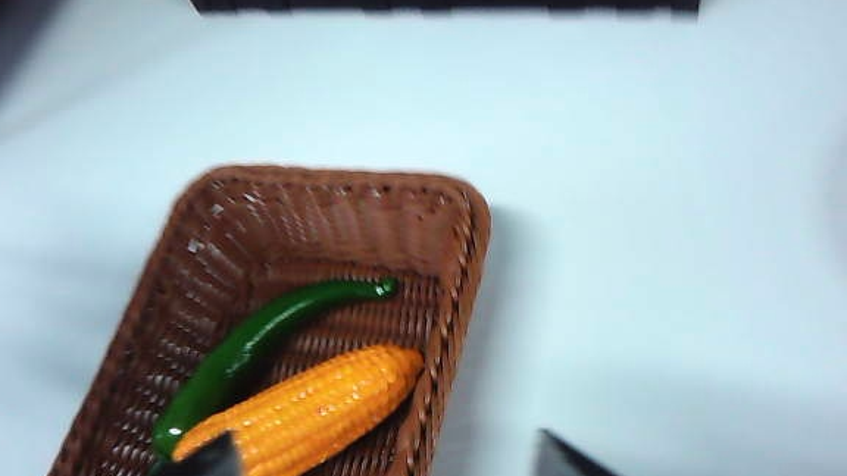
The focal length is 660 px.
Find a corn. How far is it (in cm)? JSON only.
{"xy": [290, 428], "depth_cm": 32.5}
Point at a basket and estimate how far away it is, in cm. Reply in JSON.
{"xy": [250, 234], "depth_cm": 42.4}
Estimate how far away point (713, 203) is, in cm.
37.5
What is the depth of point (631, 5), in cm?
44.7
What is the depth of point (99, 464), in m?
0.365
